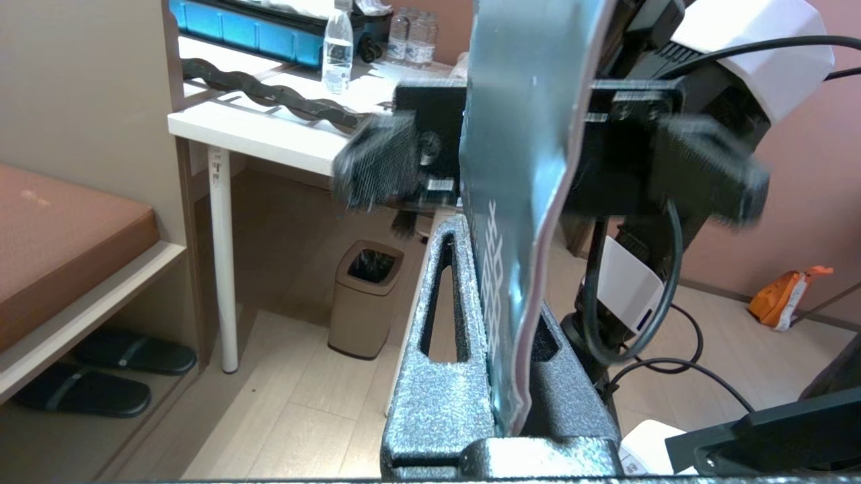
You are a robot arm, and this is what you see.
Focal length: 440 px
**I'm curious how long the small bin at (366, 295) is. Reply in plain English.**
Roughly 35.7 cm.

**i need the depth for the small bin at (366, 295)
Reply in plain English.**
It's about 119.9 cm away.

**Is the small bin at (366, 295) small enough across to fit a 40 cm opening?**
Yes

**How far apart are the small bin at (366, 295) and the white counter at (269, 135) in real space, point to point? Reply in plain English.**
About 53.7 cm, straight-line.

